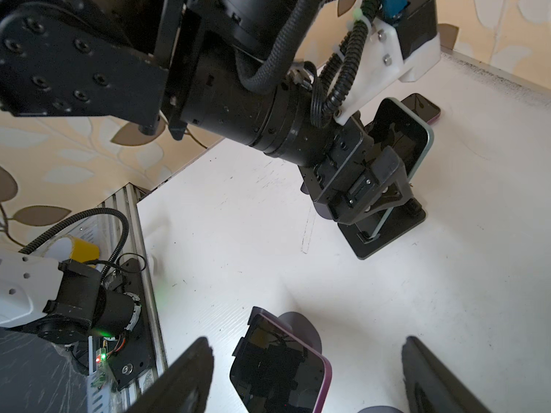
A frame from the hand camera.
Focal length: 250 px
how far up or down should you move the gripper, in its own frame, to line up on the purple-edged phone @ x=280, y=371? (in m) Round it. Down by 0.13 meters
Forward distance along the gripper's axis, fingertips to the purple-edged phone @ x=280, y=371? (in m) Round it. About 0.08 meters
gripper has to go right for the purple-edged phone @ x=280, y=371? Nope
